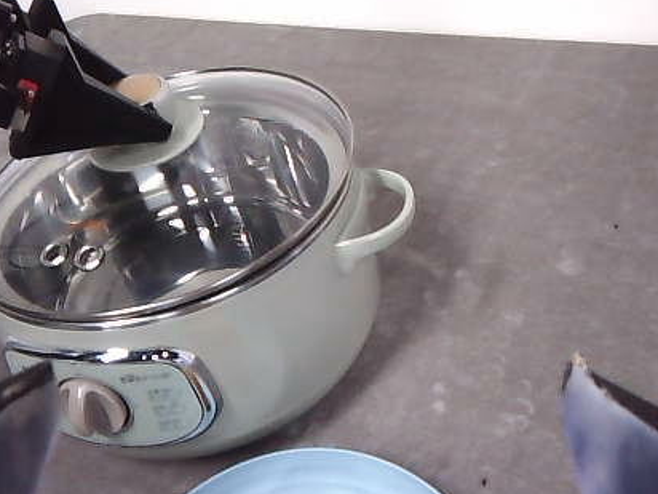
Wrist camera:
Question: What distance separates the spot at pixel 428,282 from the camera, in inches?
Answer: 20.8 inches

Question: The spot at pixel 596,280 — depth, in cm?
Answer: 50.4 centimeters

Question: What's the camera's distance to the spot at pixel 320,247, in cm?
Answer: 38.2 centimeters

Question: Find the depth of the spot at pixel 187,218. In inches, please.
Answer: 20.8 inches

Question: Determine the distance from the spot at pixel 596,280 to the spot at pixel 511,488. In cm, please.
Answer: 17.2 centimeters

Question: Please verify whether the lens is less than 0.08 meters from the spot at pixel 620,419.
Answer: nope

